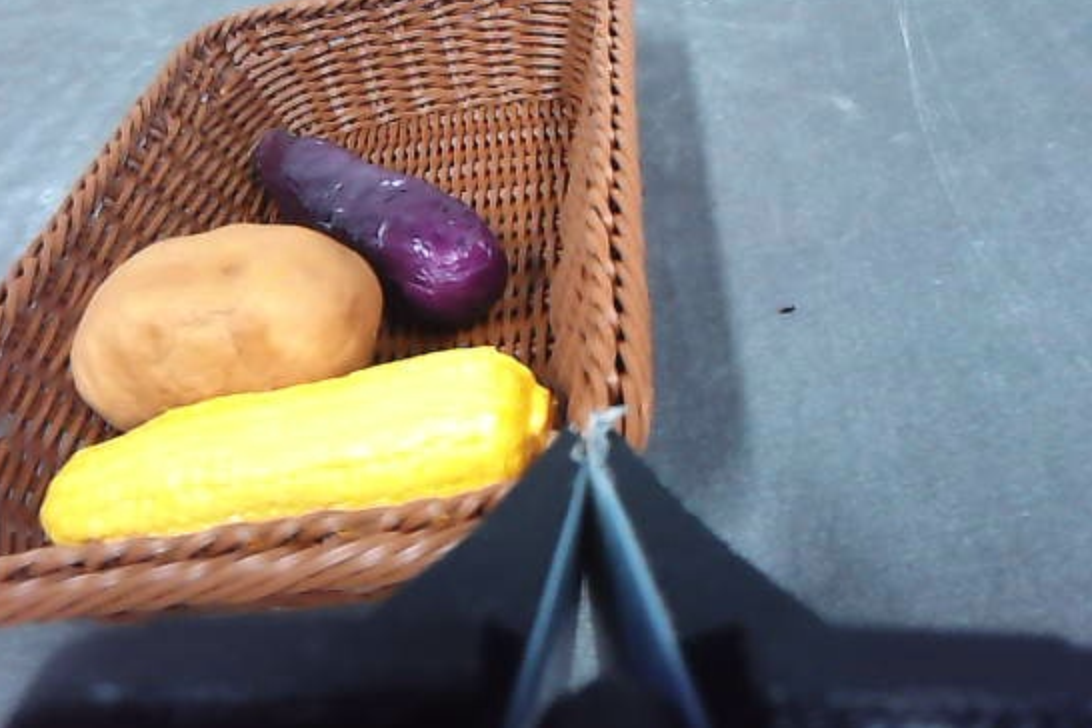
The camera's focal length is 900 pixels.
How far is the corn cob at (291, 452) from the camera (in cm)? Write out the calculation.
True size ~ 12.9 cm
Edge pixels: (44, 498), (550, 405)
Apparent size = sqrt((550 - 44)**2 + (498 - 405)**2) = 514 px
Distance from the camera = focal length * true size / apparent size = 900 * 12.9 / 514 = 22.6 cm
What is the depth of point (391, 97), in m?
0.405
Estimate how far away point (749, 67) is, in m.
0.408
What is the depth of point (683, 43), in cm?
43.5
